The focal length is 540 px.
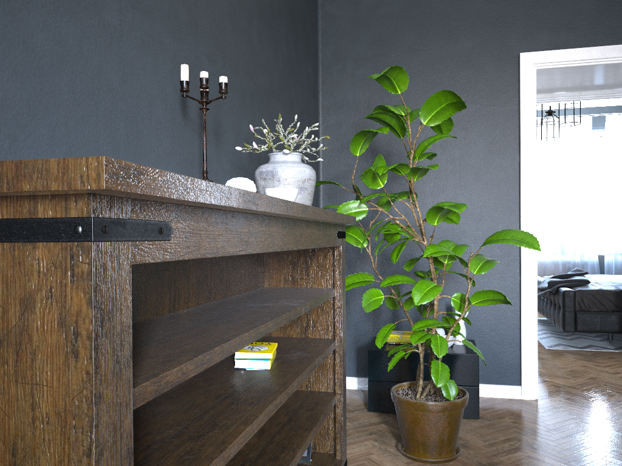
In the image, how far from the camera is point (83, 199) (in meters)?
0.68

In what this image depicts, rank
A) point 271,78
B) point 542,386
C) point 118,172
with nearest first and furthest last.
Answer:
point 118,172 → point 271,78 → point 542,386

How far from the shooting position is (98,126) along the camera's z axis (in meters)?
1.38

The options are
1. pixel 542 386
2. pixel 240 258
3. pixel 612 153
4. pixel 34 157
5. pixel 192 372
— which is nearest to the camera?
pixel 192 372

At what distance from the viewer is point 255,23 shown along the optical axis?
8.39 ft

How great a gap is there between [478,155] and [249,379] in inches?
99.3

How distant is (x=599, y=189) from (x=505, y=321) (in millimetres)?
5473

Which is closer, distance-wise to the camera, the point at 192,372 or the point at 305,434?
the point at 192,372

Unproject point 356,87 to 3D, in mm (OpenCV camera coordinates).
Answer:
(321, -1092, 3818)

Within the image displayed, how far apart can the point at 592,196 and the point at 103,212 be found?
321 inches

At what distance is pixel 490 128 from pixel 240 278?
87.8 inches

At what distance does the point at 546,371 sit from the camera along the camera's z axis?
14.0 feet

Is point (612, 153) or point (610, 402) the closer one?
point (610, 402)

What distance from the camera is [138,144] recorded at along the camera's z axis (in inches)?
61.3

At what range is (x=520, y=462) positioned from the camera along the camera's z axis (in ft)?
8.39

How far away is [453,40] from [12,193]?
139 inches

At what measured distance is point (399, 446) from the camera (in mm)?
2708

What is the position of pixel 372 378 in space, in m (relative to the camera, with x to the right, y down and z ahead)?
(0.37, 0.84, 3.28)

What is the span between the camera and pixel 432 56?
145 inches

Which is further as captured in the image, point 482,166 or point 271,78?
point 482,166

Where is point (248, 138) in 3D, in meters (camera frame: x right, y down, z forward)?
(-0.29, -0.47, 2.45)

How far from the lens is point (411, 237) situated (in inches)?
103

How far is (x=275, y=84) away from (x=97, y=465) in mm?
2459
